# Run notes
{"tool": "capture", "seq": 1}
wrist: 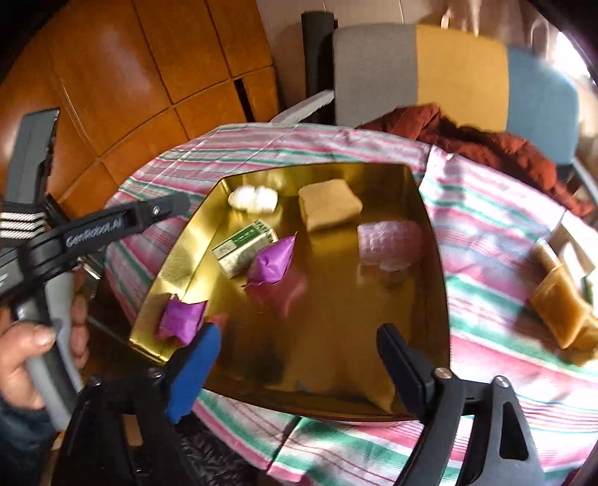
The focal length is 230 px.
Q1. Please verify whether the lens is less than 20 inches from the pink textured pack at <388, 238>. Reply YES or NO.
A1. YES.

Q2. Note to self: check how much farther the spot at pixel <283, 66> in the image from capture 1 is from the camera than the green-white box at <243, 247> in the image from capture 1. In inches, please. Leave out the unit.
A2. 30.6

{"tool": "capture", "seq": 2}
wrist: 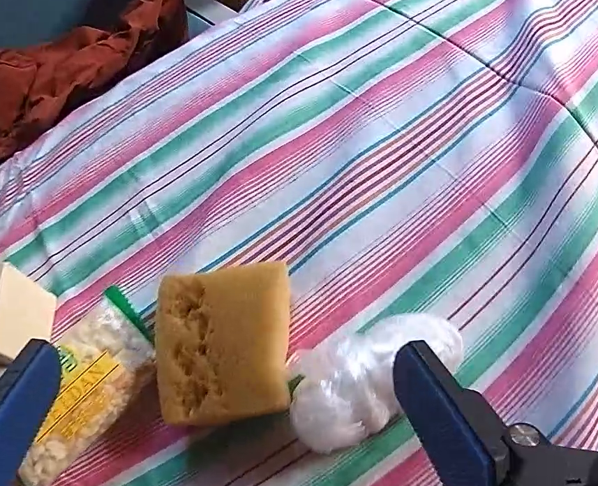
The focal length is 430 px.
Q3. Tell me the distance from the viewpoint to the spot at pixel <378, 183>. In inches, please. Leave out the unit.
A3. 9.4

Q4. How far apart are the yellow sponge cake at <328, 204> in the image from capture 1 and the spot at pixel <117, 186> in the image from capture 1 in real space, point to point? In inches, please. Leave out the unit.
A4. 33.2

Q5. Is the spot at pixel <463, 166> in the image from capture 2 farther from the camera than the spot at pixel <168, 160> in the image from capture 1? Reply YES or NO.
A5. NO.

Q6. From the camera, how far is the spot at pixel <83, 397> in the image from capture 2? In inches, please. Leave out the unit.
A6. 6.8

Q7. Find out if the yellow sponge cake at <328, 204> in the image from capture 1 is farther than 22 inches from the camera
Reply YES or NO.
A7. NO.

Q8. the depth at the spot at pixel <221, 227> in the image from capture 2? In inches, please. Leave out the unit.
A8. 9.4

